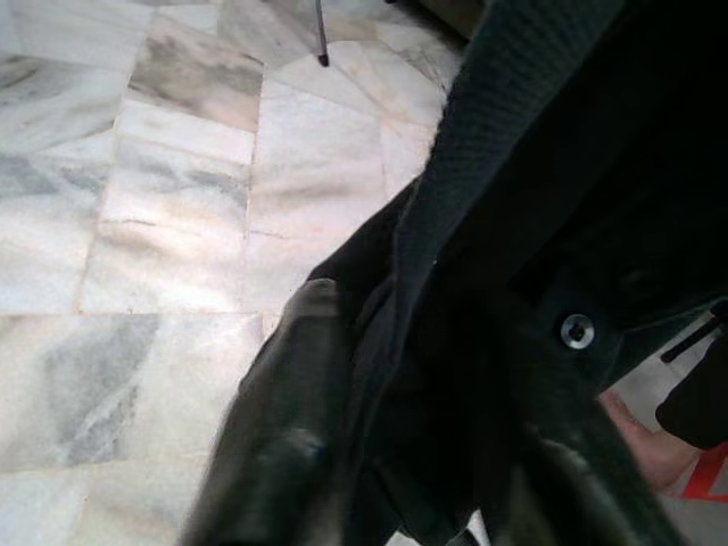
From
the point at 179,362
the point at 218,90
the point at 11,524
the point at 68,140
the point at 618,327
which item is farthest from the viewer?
the point at 218,90

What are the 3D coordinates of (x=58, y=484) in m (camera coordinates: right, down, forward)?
(-0.449, 0.307, 0.653)

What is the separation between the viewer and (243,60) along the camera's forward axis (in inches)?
49.76

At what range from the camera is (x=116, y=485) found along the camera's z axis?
67.2 centimetres

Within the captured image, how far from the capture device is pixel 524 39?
6.0 cm

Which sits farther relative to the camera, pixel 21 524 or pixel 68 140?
pixel 68 140

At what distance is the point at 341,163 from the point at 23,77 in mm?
737

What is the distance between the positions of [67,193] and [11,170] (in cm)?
11.6

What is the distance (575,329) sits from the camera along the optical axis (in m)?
0.108

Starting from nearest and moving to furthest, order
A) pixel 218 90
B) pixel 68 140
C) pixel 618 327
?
pixel 618 327
pixel 68 140
pixel 218 90

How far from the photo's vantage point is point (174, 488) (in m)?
0.691

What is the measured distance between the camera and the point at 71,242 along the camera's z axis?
0.840m

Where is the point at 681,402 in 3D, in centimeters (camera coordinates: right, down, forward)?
(53.0, 22.5, 77.8)

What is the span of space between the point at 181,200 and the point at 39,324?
34.6 centimetres

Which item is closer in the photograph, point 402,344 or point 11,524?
point 402,344

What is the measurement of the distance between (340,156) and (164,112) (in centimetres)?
43.0

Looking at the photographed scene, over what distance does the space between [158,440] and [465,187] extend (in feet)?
2.591

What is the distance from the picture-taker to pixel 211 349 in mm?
808

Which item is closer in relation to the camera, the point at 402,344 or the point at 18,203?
the point at 402,344

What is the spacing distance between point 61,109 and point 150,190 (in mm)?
298

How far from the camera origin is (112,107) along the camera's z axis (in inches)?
41.01

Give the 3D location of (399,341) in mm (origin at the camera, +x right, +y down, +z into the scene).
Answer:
(5, 12, 76)

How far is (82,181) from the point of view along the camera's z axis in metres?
0.915
